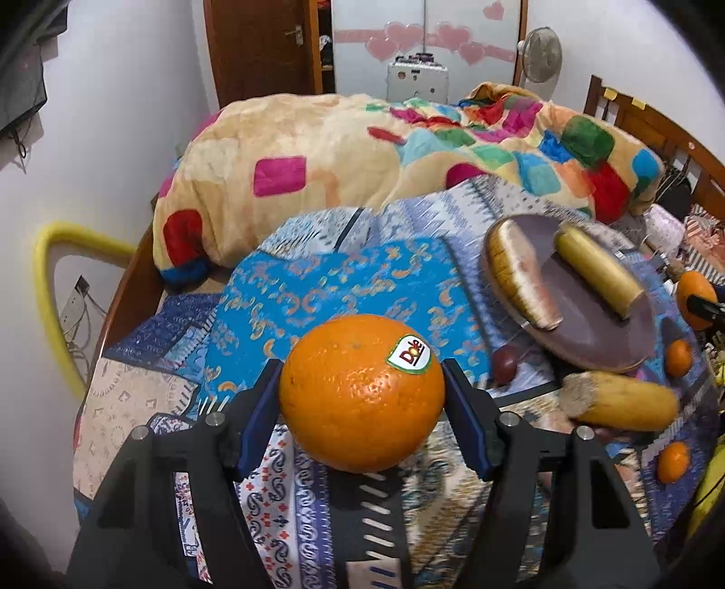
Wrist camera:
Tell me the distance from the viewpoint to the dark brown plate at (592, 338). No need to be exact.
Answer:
164 millimetres
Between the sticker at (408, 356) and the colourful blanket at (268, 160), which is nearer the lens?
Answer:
The sticker
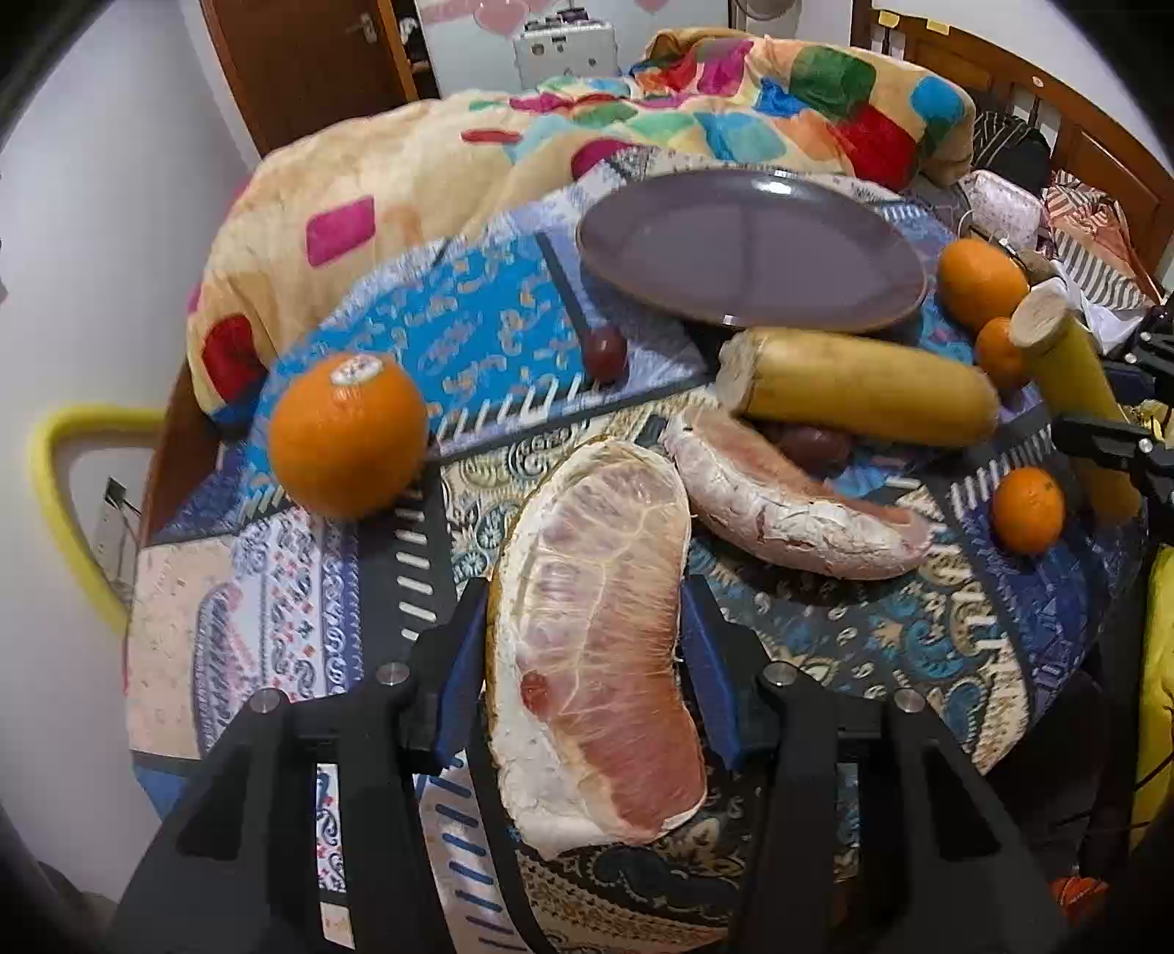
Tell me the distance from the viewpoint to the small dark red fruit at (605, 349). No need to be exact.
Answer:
176 millimetres
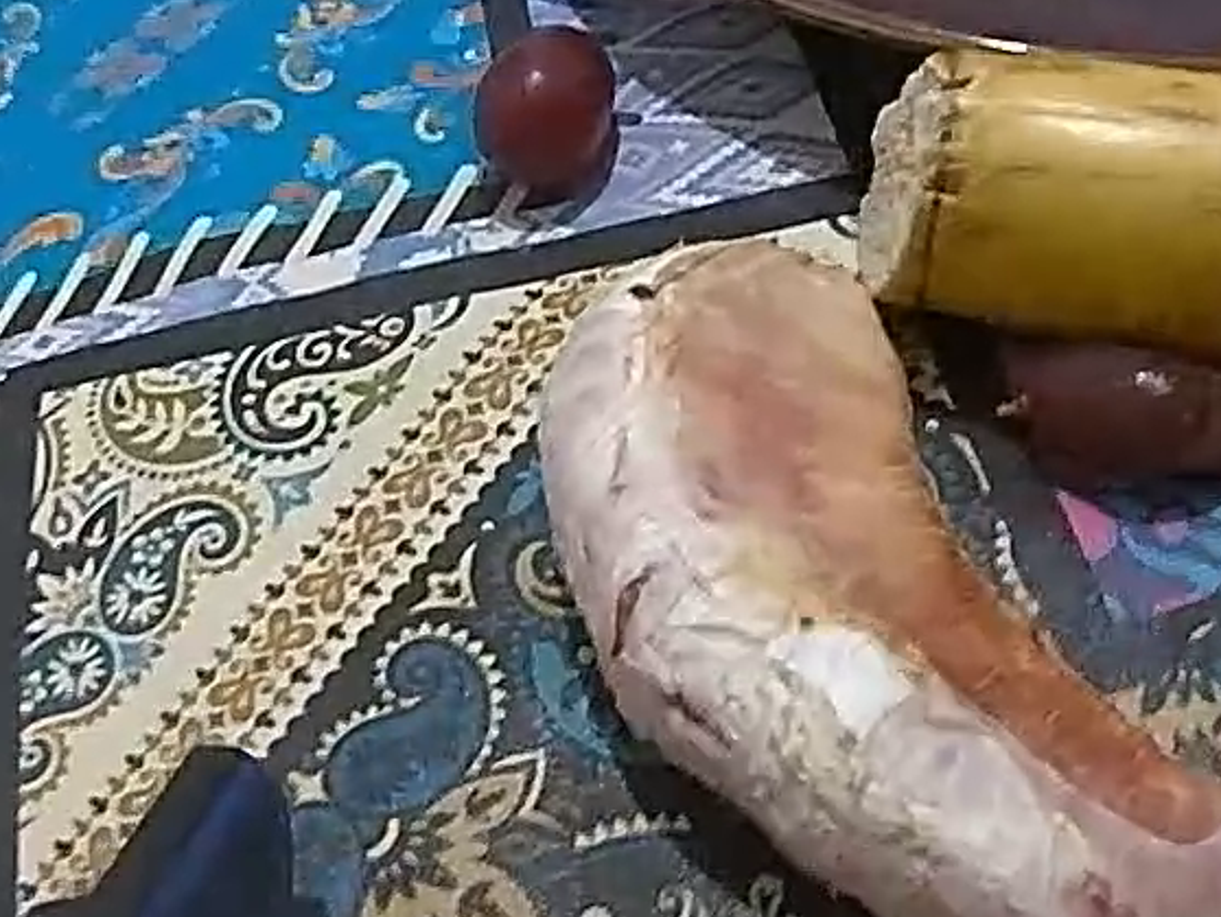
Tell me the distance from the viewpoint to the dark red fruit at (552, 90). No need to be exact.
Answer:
178 millimetres
